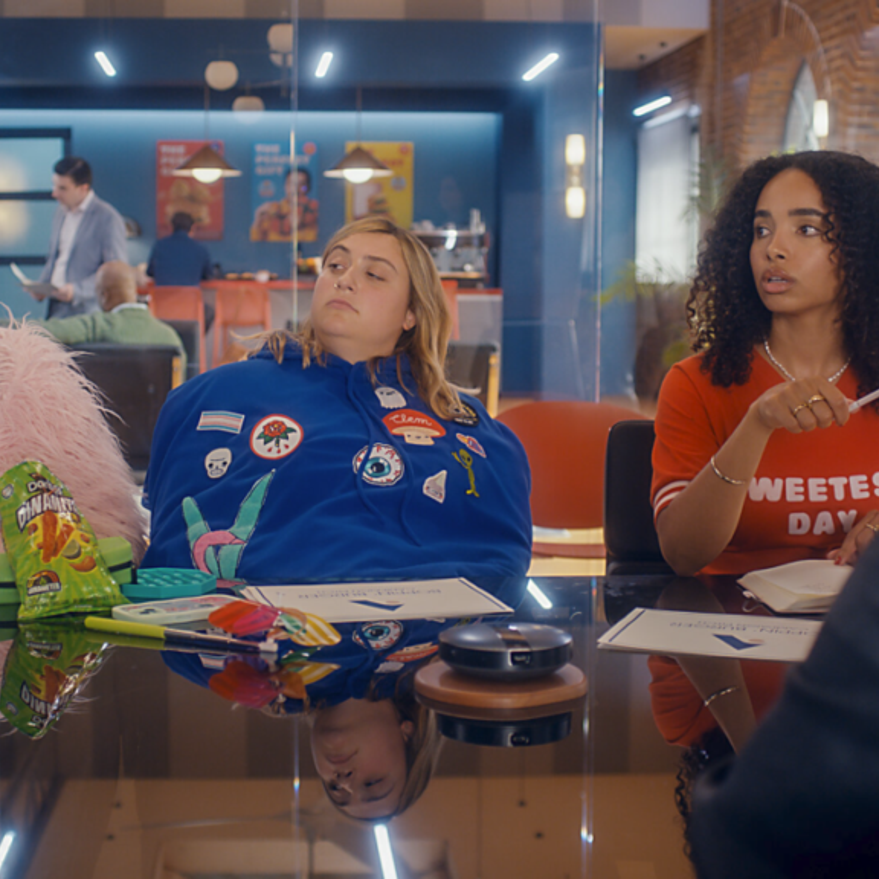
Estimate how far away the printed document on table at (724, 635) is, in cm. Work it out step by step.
Edges: (609, 629), (813, 642)
True span ≈ 20.7 cm
Apparent span = sqrt((813 - 609)^2 + (642 - 629)^2) = 204 px
Focal length ≈ 1120 px
Distance = focal length * true span / apparent span = 1120 * 20.7 / 204 = 113.6 cm
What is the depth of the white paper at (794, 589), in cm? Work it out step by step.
Edges: (737, 582), (845, 582)
True span ≈ 12.9 cm
Apparent span = 845 - 737 = 108 px
Distance = focal length * true span / apparent span = 1120 * 12.9 / 108 = 133.8 cm
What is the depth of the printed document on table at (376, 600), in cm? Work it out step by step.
Edges: (249, 599), (485, 590)
True span ≈ 27.4 cm
Apparent span = sqrt((485 - 249)^2 + (599 - 590)^2) = 236 px
Distance = focal length * true span / apparent span = 1120 * 27.4 / 236 = 130.0 cm
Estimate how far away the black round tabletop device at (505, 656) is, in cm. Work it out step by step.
Edges: (438, 651), (572, 651)
True span ≈ 11.3 cm
Apparent span = 572 - 438 = 134 px
Distance = focal length * true span / apparent span = 1120 * 11.3 / 134 = 94.4 cm
